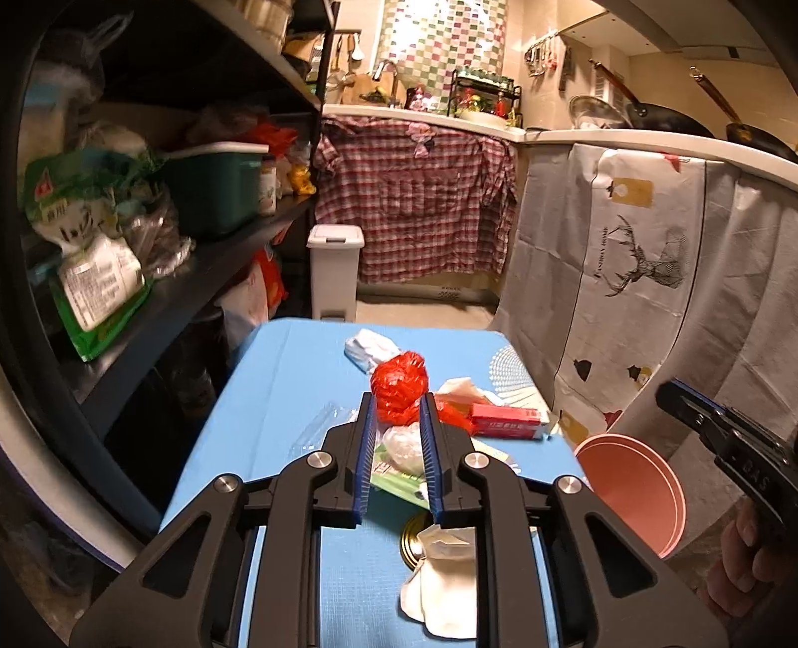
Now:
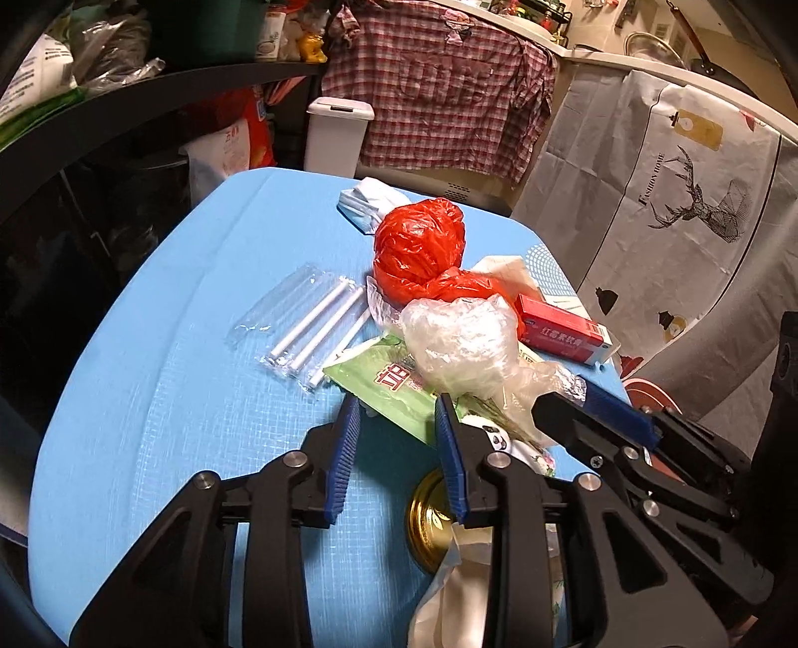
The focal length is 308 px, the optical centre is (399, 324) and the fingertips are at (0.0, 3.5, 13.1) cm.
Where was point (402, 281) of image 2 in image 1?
[388, 413]
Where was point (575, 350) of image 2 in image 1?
[520, 431]
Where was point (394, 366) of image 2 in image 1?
[382, 462]
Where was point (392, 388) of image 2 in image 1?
[381, 473]
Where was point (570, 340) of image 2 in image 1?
[513, 426]
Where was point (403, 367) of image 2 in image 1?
[387, 462]
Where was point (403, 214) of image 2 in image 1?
[384, 369]
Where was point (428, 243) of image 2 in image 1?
[401, 388]
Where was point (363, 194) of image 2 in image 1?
[360, 343]
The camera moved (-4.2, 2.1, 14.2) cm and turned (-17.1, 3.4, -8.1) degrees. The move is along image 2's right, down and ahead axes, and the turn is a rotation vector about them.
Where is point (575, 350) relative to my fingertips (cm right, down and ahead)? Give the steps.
Same point in image 1: (520, 431)
Lens distortion: too large to triangulate
Depth by eye ≈ 25.1 cm
Right of the camera ≈ 16.3 cm
Down from the camera ≈ 2.4 cm
Offset = (right, down, depth) - fingertips = (16.3, 2.4, 25.1) - (0.0, 3.5, 13.1) = (16.3, -1.1, 12.0) cm
Is that point where the fingertips would close? no
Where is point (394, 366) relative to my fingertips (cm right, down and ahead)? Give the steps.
Same point in image 1: (382, 462)
Lens distortion: too large to triangulate
Depth by eye ≈ 14.3 cm
Right of the camera = (x - centre x) · depth / focal length = (394 - 399) · 14.3 / 308 = -0.2 cm
Down from the camera = (y - centre y) · depth / focal length = (366 - 324) · 14.3 / 308 = 2.0 cm
Offset = (right, down, depth) - fingertips = (-0.2, 2.0, 14.3) - (0.0, 3.5, 13.1) = (-0.2, -1.5, 1.2) cm
Is that point where the fingertips would close? no
